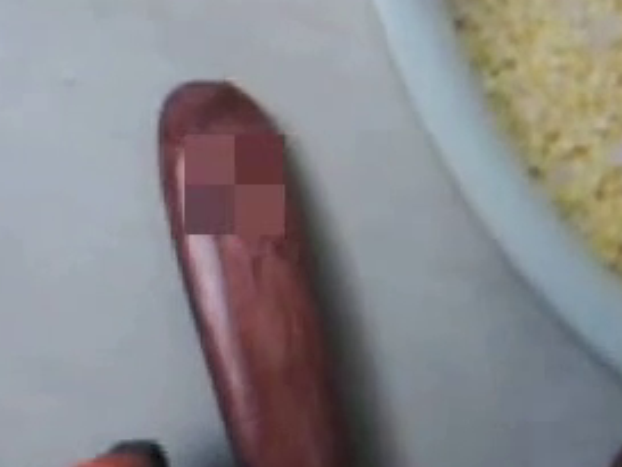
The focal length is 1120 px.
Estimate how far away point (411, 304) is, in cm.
13.5
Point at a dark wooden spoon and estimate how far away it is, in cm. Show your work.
Location: (238, 231)
Opposite edges: (241, 464), (345, 440)
Apparent size = √((345 − 241)² + (464 − 440)²) = 107 px
Real size ≈ 1.2 cm
Depth = focal length × real size / apparent size = 1120 × 1.2 / 107 = 12.6 cm
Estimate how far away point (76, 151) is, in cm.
12.8
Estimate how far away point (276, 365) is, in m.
0.122
